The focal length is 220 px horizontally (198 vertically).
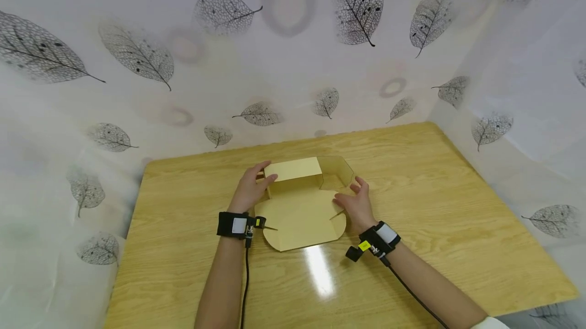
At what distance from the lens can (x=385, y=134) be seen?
739mm

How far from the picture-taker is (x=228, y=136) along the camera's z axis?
25.78 inches

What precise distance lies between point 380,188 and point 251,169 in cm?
37.0

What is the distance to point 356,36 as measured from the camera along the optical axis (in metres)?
0.452

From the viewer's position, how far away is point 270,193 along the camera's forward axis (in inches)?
23.60

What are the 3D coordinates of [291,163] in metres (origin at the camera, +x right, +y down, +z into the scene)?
(-0.006, -0.002, 0.552)

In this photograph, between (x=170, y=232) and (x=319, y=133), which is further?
(x=319, y=133)

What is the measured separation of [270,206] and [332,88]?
385 millimetres

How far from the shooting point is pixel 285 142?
2.414 feet

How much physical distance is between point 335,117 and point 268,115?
0.204 meters

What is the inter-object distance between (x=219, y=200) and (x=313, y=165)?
0.916 feet

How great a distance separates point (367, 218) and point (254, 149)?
17.04 inches

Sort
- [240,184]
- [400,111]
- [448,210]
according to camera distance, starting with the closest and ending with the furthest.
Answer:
[240,184] → [448,210] → [400,111]

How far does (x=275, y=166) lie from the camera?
0.554 meters

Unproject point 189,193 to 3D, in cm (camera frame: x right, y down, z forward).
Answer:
(-29.6, 9.3, 61.4)

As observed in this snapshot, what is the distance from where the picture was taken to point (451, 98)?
661 millimetres

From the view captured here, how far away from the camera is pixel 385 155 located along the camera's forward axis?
680 millimetres

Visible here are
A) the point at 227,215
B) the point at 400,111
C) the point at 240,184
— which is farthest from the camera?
the point at 400,111

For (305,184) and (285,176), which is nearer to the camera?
(285,176)

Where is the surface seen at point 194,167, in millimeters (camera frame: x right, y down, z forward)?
(-310, 12, 677)

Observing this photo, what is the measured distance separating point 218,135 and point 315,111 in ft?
0.985

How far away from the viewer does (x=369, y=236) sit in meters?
0.447

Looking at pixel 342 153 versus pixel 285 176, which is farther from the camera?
pixel 342 153
